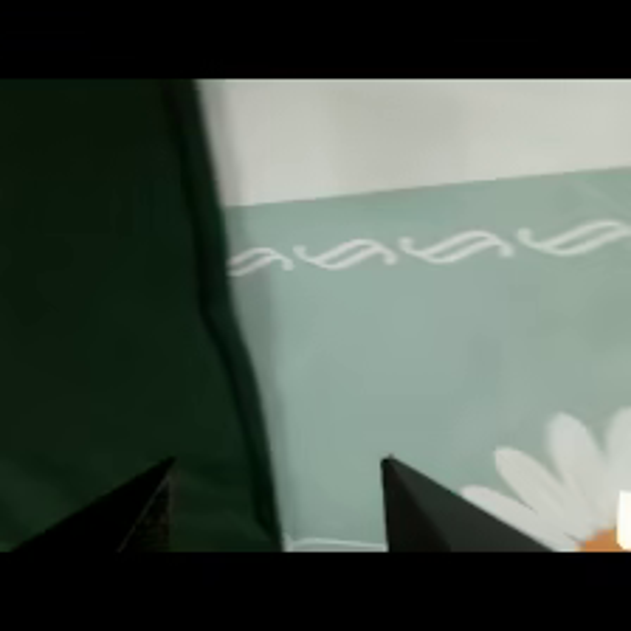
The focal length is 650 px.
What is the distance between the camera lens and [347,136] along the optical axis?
8.20 inches

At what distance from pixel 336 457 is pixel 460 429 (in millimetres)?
52

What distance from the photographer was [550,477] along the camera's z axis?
9.29 inches

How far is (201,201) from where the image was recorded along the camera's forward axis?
234 millimetres

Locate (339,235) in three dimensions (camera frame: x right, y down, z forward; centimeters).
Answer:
(2.3, -4.0, 22.4)

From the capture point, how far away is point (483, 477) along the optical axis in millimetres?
245

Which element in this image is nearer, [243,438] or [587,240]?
[587,240]

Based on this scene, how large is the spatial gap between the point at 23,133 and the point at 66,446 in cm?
14.3

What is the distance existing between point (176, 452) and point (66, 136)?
138mm

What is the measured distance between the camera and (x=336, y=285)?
0.761 feet

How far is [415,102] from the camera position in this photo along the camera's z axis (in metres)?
0.198

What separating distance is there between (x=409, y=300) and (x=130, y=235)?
10.8cm

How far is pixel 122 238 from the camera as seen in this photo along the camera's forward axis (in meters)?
0.249

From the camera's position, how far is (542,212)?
19.9 cm

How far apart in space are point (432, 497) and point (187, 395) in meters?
0.136

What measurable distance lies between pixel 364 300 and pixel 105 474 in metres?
0.156

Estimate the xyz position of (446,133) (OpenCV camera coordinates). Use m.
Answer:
(0.053, -0.067, 0.198)

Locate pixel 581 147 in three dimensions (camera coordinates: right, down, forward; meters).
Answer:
(0.089, -0.059, 0.188)

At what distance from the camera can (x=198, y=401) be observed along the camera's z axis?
0.895 ft
